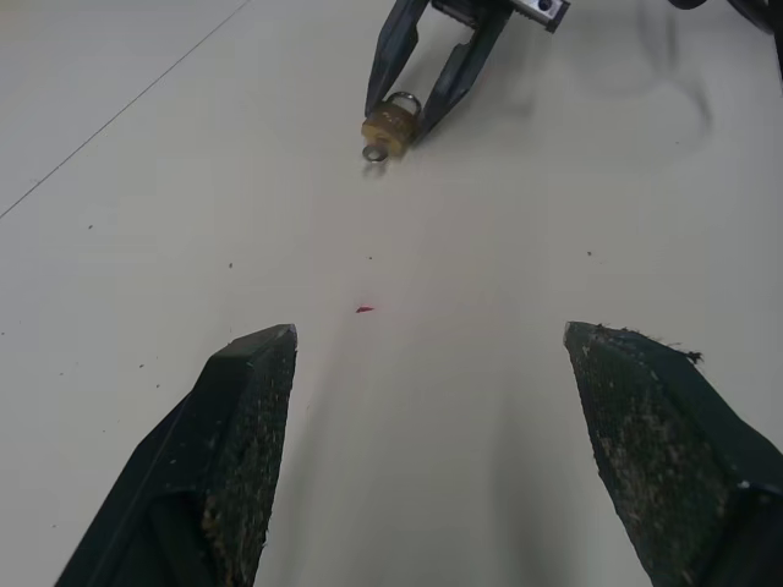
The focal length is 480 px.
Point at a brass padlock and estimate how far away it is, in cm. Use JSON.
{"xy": [389, 125], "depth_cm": 23.8}
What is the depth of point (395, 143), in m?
0.24
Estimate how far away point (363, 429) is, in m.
0.16
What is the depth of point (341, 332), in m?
0.19
